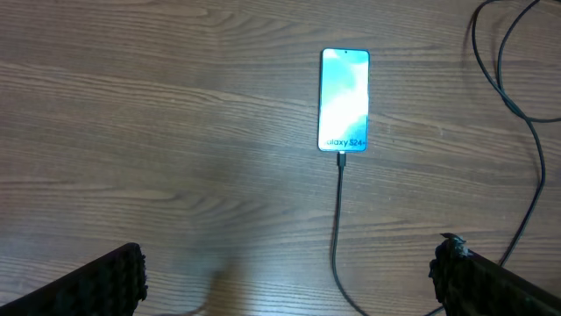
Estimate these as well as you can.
vertical offset of the phone at pixel (345,62) from the tool axis in the gripper frame? Measure in m.
up: 0.012 metres
side-to-side offset of the phone at pixel (345,62) from fingertips
Measure in m.
right: 0.099 metres
What forward advance puts the fingertips level with the phone at pixel (345,62)? Measure in m.
about 0.387 metres
